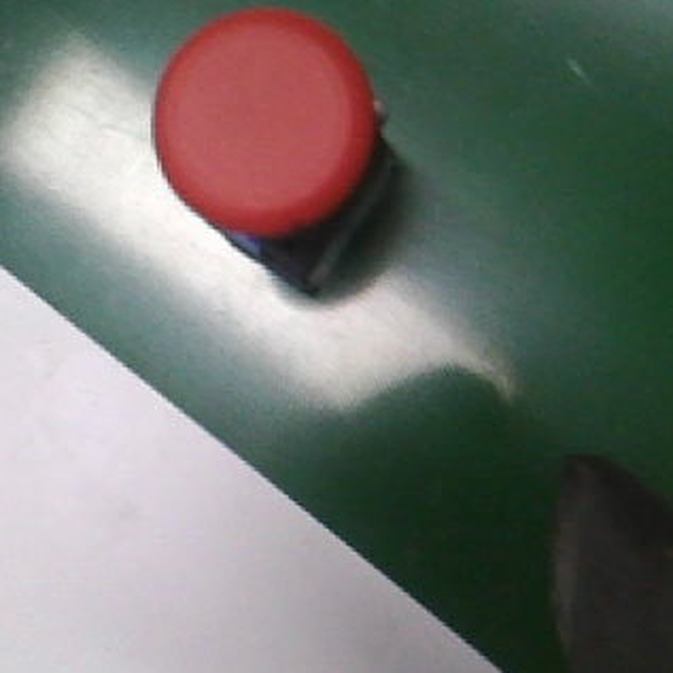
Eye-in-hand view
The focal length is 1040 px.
I'd like to know the width of the red button @ <266, 115>.
A) 33 mm
B) 65 mm
C) 126 mm
-> A
